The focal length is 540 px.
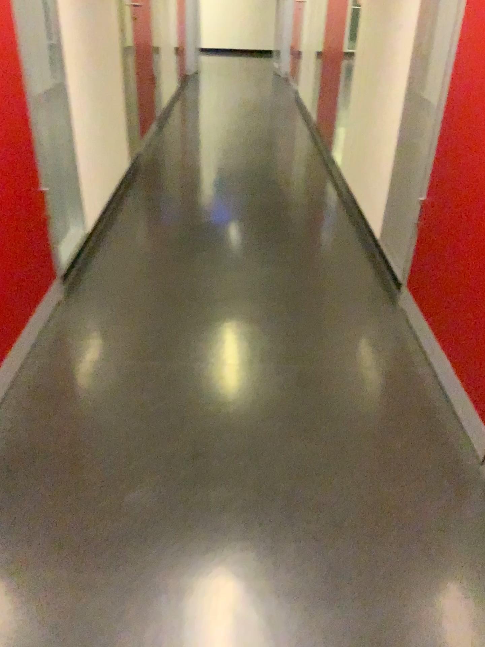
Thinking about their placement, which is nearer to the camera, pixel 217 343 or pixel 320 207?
pixel 217 343

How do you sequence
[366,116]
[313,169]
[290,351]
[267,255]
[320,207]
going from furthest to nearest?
[313,169] → [320,207] → [366,116] → [267,255] → [290,351]

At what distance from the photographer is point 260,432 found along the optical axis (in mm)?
1697

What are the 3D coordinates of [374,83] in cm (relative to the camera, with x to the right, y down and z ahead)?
(71, -126, 292)

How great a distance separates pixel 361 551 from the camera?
4.42ft

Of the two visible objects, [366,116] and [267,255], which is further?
[366,116]

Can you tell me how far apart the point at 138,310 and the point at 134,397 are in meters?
0.57

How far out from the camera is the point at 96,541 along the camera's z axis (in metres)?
1.35

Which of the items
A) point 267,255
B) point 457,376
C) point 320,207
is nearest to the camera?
point 457,376

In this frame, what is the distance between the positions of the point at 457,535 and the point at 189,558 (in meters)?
0.69

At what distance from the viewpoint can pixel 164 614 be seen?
119cm

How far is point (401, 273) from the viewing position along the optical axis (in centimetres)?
237

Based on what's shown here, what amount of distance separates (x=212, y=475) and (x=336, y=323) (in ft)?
3.19

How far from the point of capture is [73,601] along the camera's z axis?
1.21 metres

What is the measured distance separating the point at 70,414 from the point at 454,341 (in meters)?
1.29

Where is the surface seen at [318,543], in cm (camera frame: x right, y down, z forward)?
(19, 57, 136)

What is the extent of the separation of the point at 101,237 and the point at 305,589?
2.22 m

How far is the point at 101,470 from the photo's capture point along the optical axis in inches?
60.7

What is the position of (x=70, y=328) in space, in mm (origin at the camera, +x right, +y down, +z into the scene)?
(-683, 48, 2164)

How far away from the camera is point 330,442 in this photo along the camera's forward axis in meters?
1.67

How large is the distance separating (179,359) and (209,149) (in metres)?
3.04

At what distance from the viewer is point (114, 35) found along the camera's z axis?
10.5ft

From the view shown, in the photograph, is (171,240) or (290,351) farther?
(171,240)
